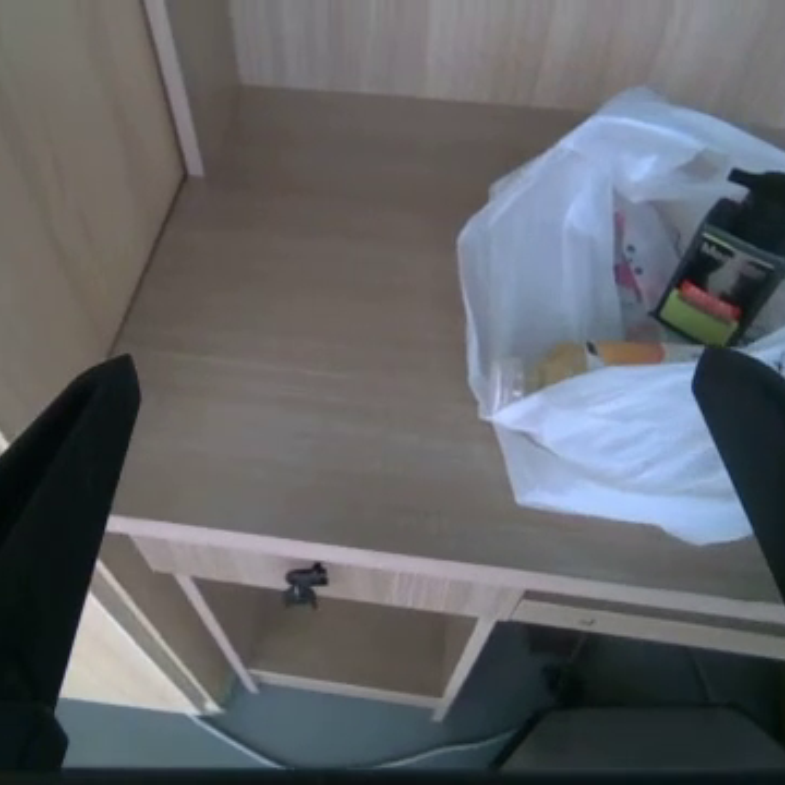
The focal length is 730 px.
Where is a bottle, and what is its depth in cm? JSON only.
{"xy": [746, 249], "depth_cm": 45.2}
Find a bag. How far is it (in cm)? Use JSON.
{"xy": [611, 456], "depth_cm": 42.1}
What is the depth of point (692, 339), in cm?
52.5
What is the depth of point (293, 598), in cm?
50.2
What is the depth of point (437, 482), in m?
0.467
